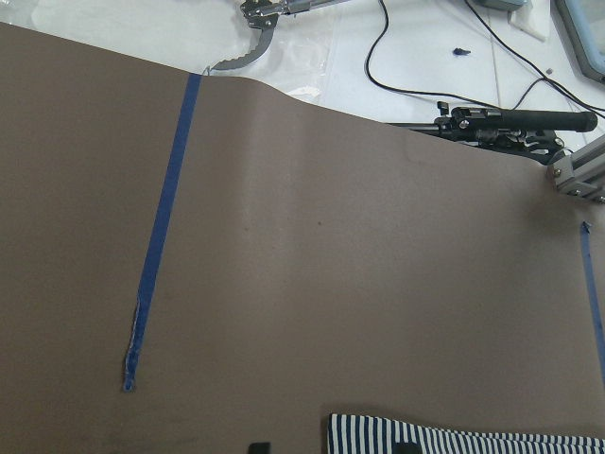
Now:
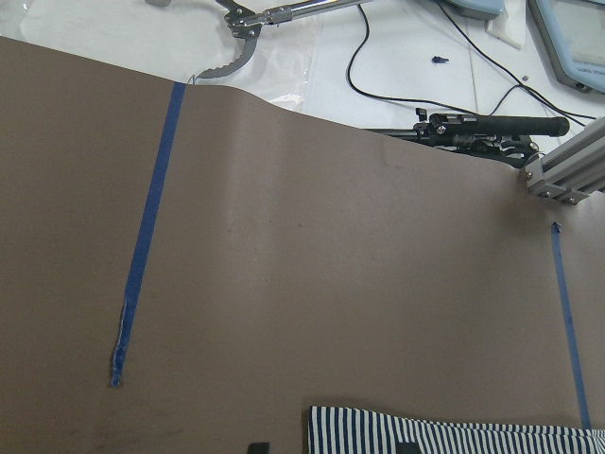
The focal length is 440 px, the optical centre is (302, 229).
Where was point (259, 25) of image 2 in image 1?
[276, 14]
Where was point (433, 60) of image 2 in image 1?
[454, 52]
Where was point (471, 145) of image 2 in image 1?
[494, 140]
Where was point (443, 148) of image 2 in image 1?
[466, 143]
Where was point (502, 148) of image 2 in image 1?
[526, 144]
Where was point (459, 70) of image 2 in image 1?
[482, 62]
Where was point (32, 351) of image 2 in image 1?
[42, 353]
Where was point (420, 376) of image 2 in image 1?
[444, 383]
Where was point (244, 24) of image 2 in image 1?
[260, 13]
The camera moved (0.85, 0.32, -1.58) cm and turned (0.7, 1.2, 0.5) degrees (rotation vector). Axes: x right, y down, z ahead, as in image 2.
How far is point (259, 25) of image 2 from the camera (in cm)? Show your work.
In image 1: (276, 14)
Lens distortion: small
Without the rotation = (276, 14) rotated by (-0.7, -1.2, -0.5) degrees = (265, 21)
Parallax in x = 265 - 259 = 6 px, too small to triangulate
Depth ~ 55.1 cm
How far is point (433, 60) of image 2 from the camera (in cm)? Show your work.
In image 1: (454, 52)
Lens distortion: small
Without the rotation = (454, 52) rotated by (-0.7, -1.2, -0.5) degrees = (442, 58)
Parallax in x = 442 - 433 = 9 px, too small to triangulate
Depth ~ 67.2 cm
